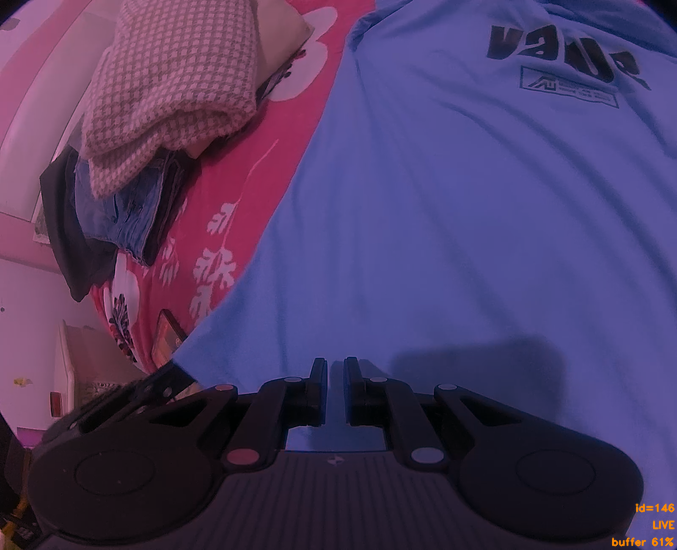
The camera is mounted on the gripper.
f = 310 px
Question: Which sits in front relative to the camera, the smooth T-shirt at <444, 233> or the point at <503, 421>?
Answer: the point at <503, 421>

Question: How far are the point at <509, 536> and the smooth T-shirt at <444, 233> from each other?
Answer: 15.5 centimetres

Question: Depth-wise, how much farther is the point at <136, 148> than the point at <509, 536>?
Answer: 25.1 centimetres

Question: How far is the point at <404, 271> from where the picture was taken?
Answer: 17.8 centimetres

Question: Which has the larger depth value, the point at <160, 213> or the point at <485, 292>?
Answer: the point at <160, 213>

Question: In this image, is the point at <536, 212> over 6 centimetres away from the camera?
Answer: yes

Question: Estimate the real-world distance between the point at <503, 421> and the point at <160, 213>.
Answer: 42.1 centimetres

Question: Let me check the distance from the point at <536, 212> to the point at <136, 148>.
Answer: 38.4 centimetres

